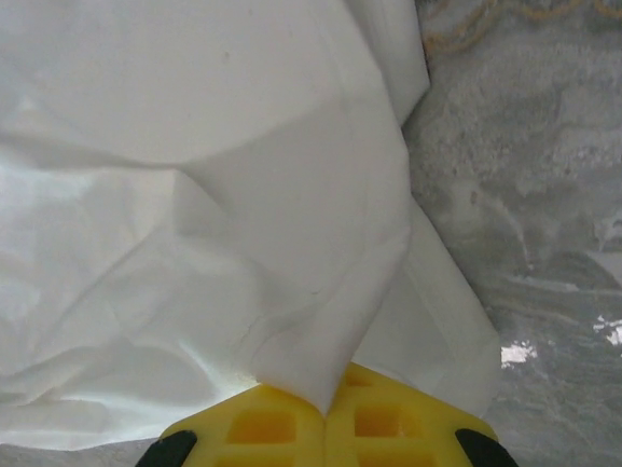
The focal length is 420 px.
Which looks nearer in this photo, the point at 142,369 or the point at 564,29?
the point at 564,29

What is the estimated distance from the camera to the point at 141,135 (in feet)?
0.700

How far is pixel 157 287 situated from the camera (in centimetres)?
21.9

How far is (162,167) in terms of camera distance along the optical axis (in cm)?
20.9

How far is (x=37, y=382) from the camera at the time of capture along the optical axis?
27.6cm

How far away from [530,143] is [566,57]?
3.1cm

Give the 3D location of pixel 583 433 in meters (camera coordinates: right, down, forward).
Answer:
(0.109, 0.080, 0.166)

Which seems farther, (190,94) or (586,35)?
(190,94)

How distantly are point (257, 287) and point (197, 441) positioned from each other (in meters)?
0.126

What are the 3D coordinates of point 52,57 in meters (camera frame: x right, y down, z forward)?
(-0.141, -0.096, 0.229)

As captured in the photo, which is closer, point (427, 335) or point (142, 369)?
point (427, 335)

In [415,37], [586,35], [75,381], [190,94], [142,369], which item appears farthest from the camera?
[75,381]

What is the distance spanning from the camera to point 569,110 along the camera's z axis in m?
0.143

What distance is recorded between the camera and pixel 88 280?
24.3 centimetres

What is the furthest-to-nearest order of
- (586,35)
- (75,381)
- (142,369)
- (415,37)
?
1. (75,381)
2. (142,369)
3. (415,37)
4. (586,35)

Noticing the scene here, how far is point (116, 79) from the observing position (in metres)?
0.216

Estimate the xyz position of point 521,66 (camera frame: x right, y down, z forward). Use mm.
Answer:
(75, -60, 146)

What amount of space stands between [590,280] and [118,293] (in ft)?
0.740

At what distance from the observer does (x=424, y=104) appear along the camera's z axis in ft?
0.535

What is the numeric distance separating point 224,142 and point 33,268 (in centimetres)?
15.7

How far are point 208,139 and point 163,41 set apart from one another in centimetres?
5.4

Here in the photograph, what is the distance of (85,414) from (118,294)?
88 mm

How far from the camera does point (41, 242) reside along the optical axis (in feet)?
0.827
